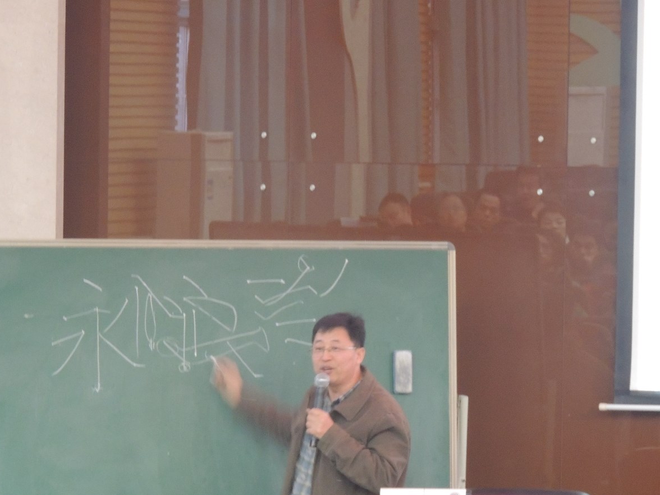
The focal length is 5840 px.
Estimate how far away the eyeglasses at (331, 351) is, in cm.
2040.0
